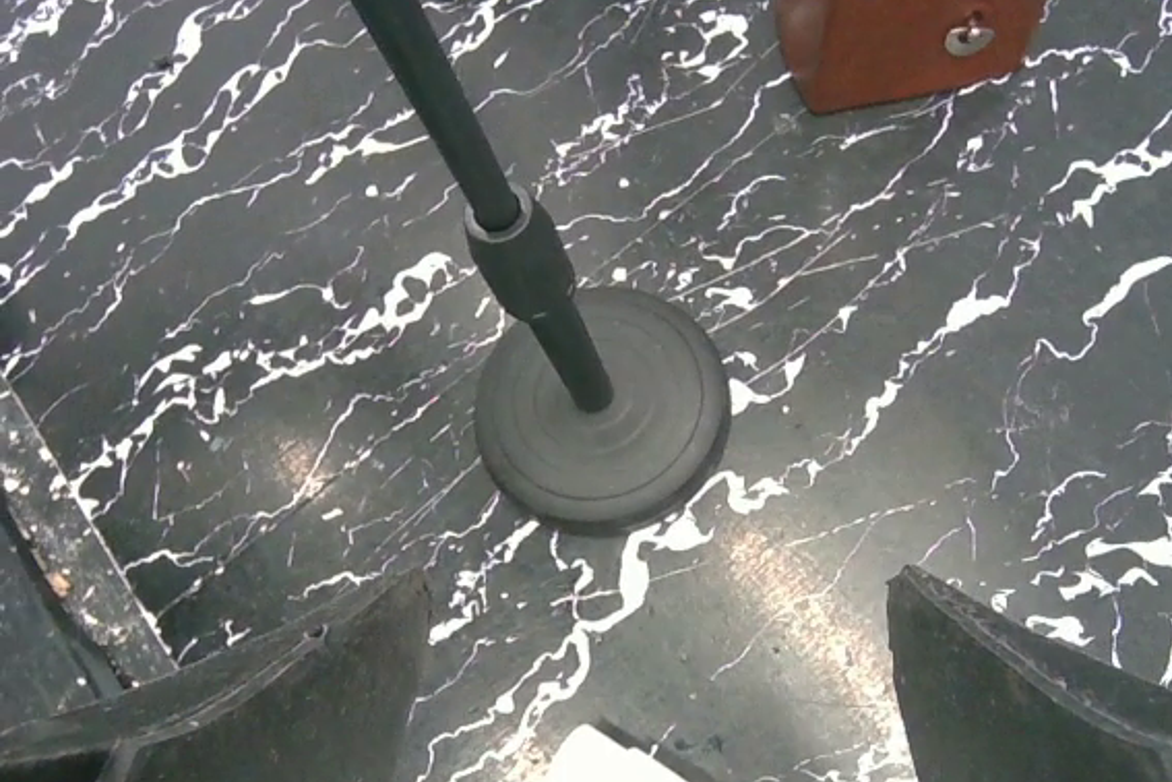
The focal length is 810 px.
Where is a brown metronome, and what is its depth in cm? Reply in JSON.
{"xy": [865, 36], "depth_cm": 34.4}
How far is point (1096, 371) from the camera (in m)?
0.33
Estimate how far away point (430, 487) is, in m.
0.35
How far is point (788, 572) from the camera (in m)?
0.32
